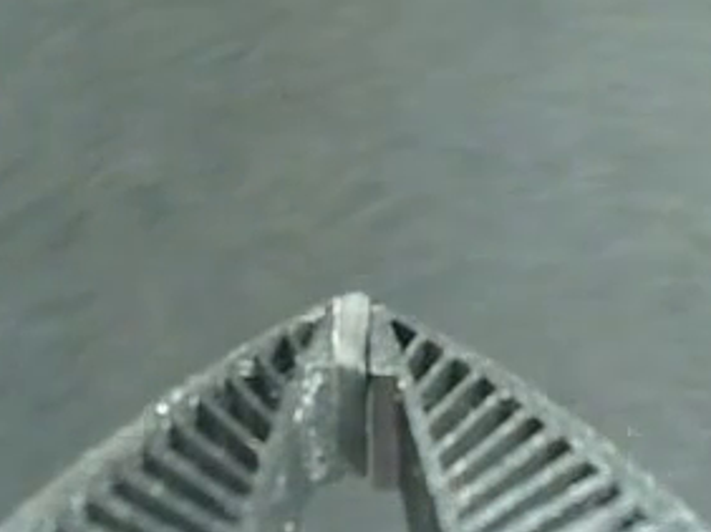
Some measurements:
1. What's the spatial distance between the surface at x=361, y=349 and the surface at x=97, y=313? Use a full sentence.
The estimated distance from the surface at x=97, y=313 to the surface at x=361, y=349 is 4.6 centimeters.
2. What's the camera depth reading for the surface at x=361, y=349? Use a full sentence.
The camera is separated from the surface at x=361, y=349 by 12.1 centimeters.
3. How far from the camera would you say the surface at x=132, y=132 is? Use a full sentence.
The image puts the surface at x=132, y=132 at a depth of 15.6 centimeters.
